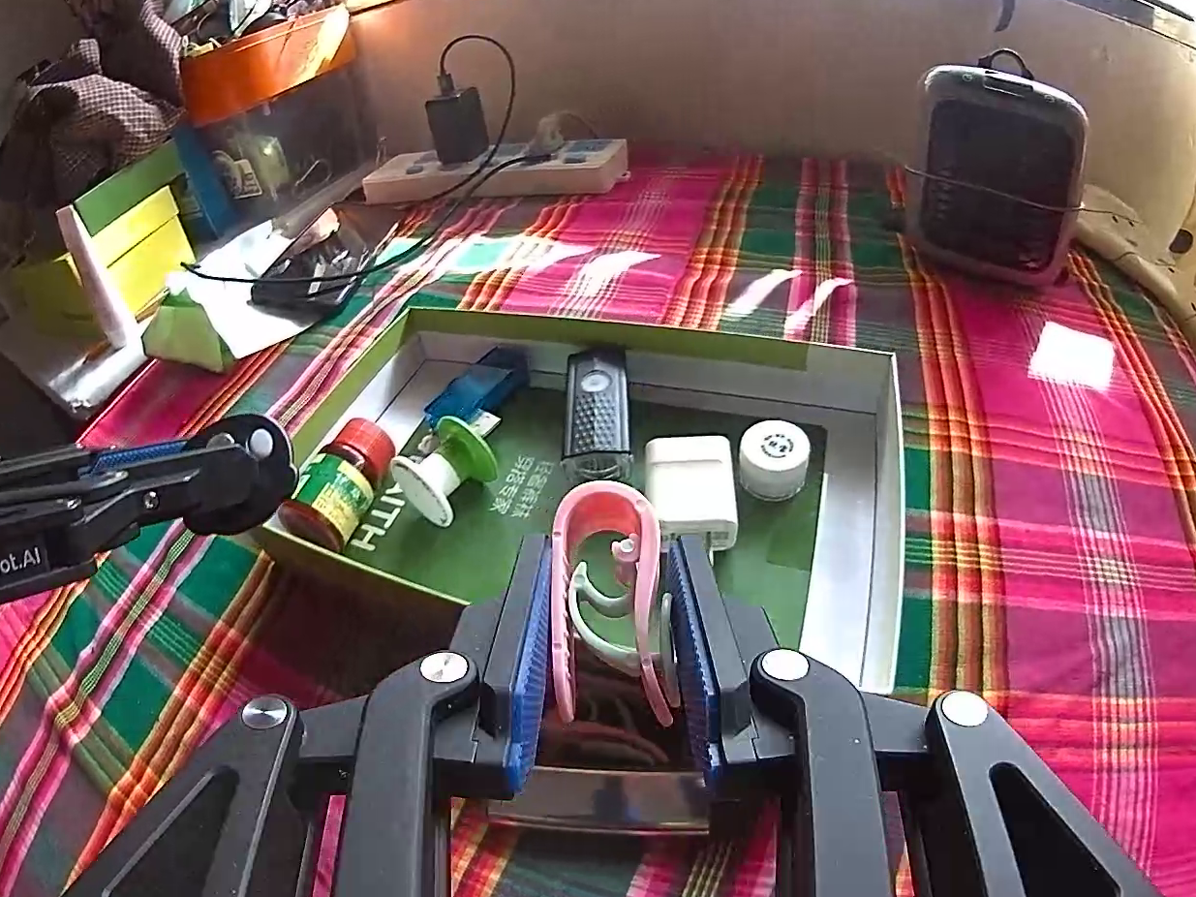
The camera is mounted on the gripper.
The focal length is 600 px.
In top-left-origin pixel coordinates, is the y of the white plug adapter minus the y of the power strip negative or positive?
positive
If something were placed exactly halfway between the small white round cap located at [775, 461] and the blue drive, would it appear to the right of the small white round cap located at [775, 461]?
no
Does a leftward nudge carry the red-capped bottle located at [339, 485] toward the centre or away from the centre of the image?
away from the centre
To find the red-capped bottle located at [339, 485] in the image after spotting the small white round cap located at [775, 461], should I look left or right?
left
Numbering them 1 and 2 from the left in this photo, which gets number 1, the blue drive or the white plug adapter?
the blue drive
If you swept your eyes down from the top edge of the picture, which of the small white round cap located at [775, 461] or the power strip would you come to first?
the power strip
